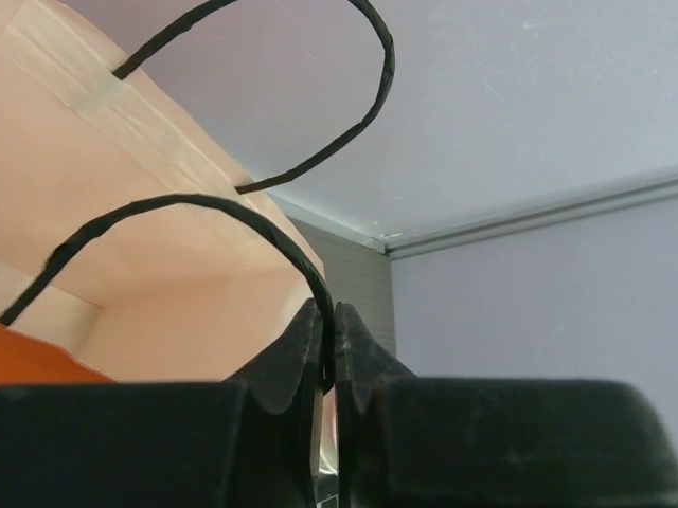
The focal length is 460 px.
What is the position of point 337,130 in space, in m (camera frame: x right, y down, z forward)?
(-0.002, -0.138, 0.514)

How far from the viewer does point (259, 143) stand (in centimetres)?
53.0

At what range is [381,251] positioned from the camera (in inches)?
34.64

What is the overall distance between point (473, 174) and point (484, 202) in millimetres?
111

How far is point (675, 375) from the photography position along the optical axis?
61.1cm

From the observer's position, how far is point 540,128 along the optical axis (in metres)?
0.523

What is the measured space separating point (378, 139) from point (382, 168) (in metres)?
0.071

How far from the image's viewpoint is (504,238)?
2.606 ft

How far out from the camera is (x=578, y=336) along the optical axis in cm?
69.2

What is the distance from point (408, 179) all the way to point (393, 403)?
61.9cm

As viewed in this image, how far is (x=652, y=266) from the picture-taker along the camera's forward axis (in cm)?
65.5

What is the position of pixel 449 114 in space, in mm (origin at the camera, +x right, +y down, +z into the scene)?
(119, -149, 492)

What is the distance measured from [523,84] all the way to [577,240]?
0.370 metres

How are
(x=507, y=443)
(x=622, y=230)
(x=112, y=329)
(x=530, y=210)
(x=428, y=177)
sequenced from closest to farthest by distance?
1. (x=507, y=443)
2. (x=112, y=329)
3. (x=428, y=177)
4. (x=622, y=230)
5. (x=530, y=210)

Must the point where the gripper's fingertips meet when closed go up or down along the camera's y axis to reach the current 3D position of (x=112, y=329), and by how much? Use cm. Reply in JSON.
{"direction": "down", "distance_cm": 4.6}

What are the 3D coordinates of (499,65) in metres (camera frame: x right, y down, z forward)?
(0.147, -0.173, 0.419)

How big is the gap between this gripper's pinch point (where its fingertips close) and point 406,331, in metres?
0.741

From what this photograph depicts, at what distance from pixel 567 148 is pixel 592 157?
0.166 ft

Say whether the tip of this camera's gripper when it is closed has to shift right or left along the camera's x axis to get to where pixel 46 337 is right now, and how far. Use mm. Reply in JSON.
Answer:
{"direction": "left", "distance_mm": 242}

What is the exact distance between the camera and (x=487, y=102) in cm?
47.3

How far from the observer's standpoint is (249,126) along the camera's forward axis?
498mm

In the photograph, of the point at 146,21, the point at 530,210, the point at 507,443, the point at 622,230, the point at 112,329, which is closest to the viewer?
the point at 507,443

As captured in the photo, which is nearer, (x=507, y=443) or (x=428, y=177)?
(x=507, y=443)

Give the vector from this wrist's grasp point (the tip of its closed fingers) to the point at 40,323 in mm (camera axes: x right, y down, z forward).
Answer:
(-246, 39, 228)

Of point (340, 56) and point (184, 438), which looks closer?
point (184, 438)

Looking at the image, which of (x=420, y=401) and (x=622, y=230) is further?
(x=622, y=230)
